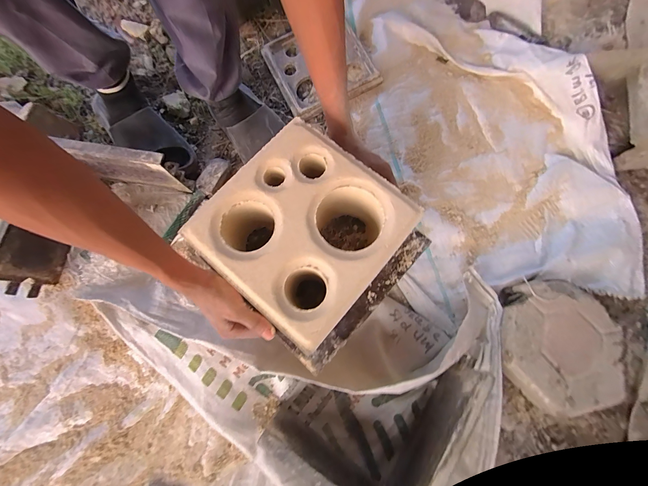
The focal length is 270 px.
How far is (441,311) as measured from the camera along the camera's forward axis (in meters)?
0.473

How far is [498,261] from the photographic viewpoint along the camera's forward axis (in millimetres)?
497

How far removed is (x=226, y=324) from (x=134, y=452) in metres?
0.303

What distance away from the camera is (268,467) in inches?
16.14

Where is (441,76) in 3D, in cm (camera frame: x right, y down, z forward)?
(25.2, -35.7, 58.9)

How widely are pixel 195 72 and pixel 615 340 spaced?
765mm

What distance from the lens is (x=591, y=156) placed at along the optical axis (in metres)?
0.526

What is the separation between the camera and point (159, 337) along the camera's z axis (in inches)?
17.59

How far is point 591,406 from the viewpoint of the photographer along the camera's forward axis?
16.00 inches

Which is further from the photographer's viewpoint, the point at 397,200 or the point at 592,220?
the point at 592,220

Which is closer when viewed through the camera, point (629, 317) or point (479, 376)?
point (479, 376)

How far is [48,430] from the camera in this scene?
43.5 cm

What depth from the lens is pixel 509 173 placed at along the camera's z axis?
0.532m

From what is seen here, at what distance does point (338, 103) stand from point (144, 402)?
0.552 meters

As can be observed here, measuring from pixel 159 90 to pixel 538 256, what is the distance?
2.695ft

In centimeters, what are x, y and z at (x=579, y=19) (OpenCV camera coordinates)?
(55.9, -49.0, 60.1)

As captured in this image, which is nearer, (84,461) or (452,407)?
(452,407)

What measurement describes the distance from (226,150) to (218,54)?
190 millimetres

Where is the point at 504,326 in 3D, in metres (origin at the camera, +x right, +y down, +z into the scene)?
(0.285, 0.133, 0.435)

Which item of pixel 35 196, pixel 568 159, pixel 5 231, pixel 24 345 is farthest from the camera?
pixel 568 159

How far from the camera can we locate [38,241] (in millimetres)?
452

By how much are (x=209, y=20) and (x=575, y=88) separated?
2.014 ft

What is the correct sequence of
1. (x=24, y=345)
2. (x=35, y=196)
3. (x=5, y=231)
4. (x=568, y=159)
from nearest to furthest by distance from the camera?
(x=35, y=196), (x=5, y=231), (x=24, y=345), (x=568, y=159)
